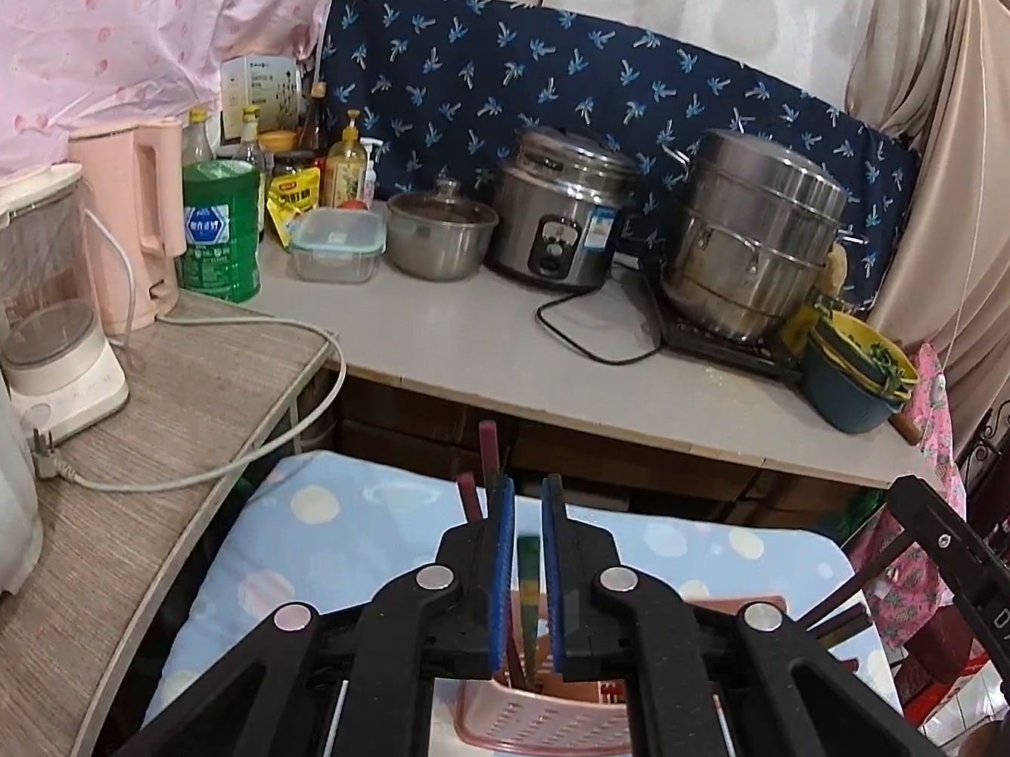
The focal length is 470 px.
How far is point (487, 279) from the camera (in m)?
0.81
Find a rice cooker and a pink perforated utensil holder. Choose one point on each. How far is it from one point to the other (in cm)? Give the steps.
Rice cooker: pixel (561, 204), depth ≈ 71.8 cm
Pink perforated utensil holder: pixel (494, 716), depth ≈ 20.4 cm
Gap in the image plane ≈ 46.0 cm
Depth gap = 71.8 - 20.4 = 51.4 cm
Distance = √(gap in the image plane² + depth gap²) = √(46.0² + 51.4²) = 69.0 cm
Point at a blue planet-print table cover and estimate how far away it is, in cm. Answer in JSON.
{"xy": [330, 525], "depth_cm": 37.7}
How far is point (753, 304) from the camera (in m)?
0.68
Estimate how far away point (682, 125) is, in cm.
86.4
